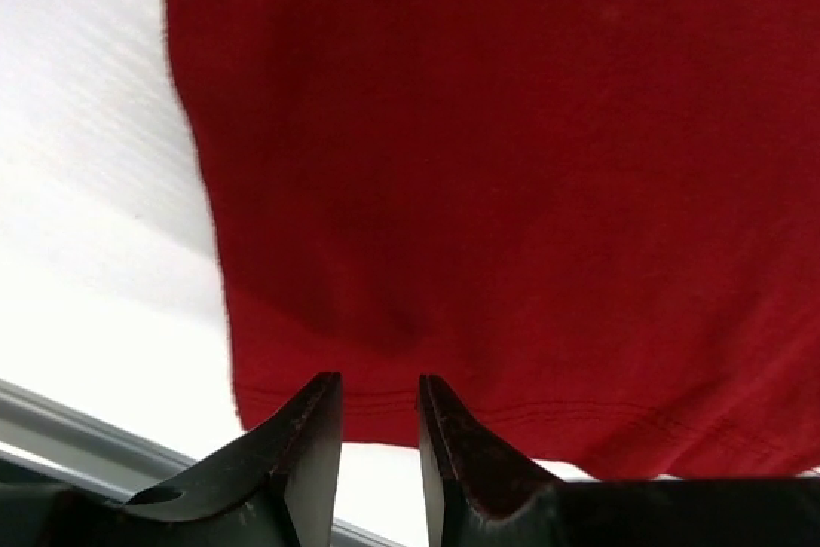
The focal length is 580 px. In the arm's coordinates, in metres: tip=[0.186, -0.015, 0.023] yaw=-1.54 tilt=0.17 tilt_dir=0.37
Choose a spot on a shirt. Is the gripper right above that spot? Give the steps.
Shirt: at (516, 179)
Spot straight below the gripper: (382, 342)
Error right in the picture ≈ 0.031 m
Error up in the picture ≈ 0.051 m
Picture right, in the arm's axes = (cos(yaw), sin(yaw)) = (cos(-1.54), sin(-1.54)) = (0.031, -1.000)
Picture up, in the arm's axes = (-sin(yaw), cos(yaw)) = (1.000, 0.031)
Move = error right × picture right + error up × picture up = 0.031 × (0.031, -1.000) + 0.051 × (1.000, 0.031) = (0.052, -0.029) m
New position = tip + move = (0.186, -0.015) + (0.052, -0.029) = (0.238, -0.044) m
Distance to move = √(0.052² + (-0.029)²) = 0.060 m
Lined up (within 0.02 m)? 0.060 ≥ 0.02, so no
